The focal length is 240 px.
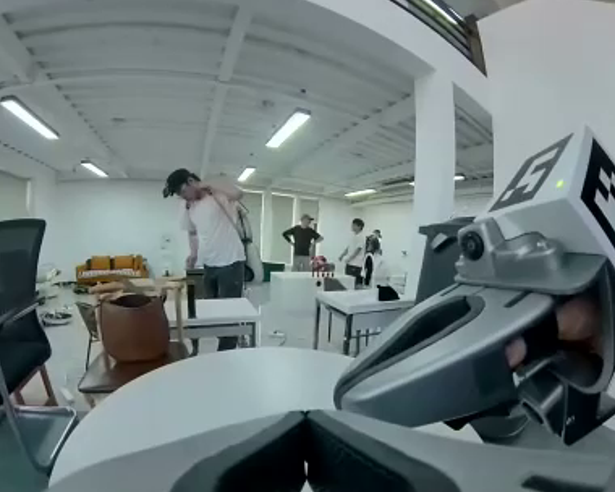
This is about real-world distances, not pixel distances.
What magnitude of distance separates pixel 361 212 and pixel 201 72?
158.99 inches

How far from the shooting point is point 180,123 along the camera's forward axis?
10.831 ft

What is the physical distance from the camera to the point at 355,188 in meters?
5.35

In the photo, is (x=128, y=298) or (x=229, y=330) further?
(x=229, y=330)

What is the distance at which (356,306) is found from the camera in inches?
60.58

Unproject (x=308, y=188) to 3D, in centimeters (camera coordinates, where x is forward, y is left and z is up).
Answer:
(533.9, -2.0, 124.8)

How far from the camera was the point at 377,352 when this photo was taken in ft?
0.41

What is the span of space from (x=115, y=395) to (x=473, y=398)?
0.41 metres

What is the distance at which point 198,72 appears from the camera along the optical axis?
2.20 metres

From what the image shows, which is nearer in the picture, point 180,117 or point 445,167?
point 445,167

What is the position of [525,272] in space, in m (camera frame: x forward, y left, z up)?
(0.099, -0.107, -0.009)

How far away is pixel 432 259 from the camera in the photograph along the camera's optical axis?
1250 millimetres

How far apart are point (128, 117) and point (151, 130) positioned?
490 mm

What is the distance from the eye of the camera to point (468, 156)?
3.66 m

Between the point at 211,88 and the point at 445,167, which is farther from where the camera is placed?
the point at 211,88

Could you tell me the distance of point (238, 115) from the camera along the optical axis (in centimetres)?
322.5

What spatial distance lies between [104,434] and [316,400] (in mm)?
290

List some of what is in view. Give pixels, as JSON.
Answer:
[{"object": "standing person", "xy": [209, 230]}]
